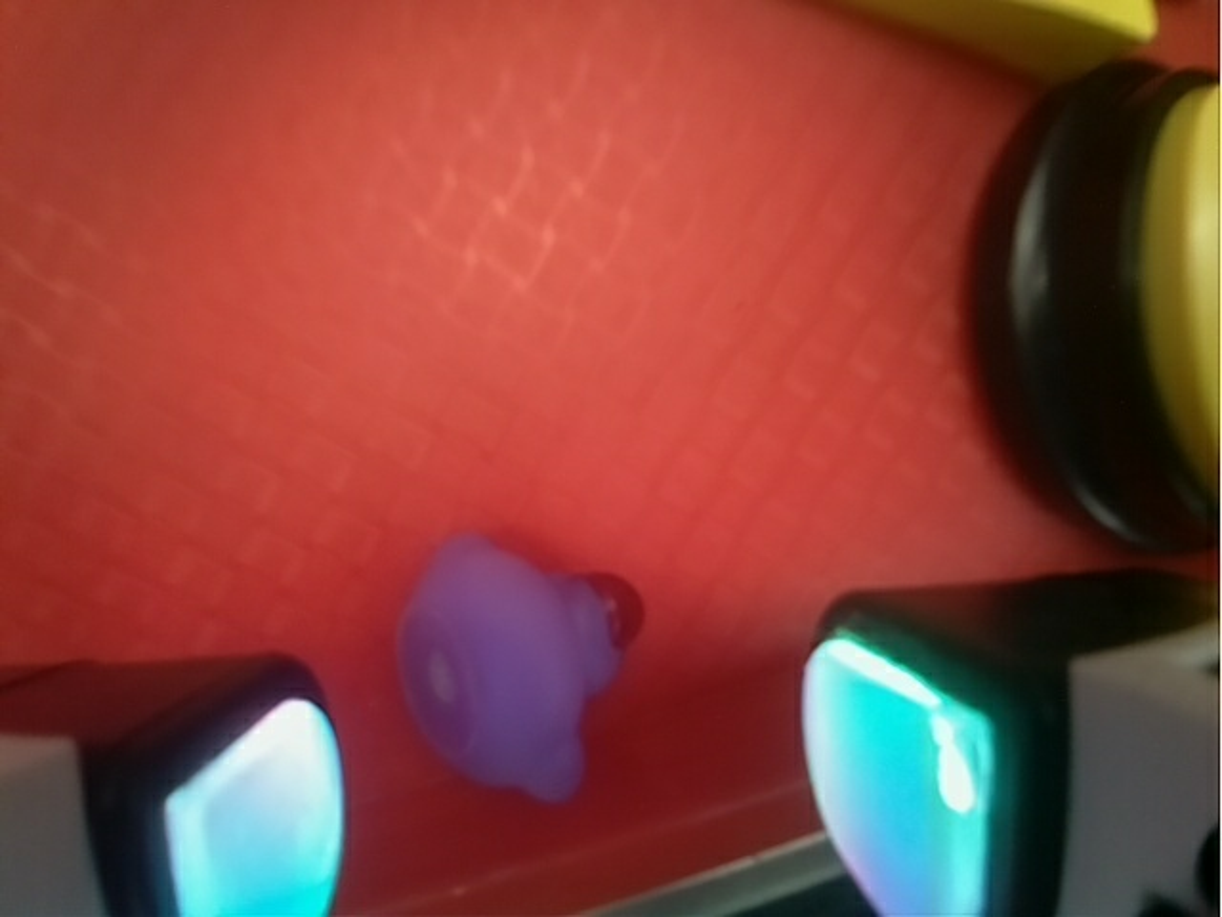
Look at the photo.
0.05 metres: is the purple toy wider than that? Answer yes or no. no
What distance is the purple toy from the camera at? Depth: 0.074 metres.
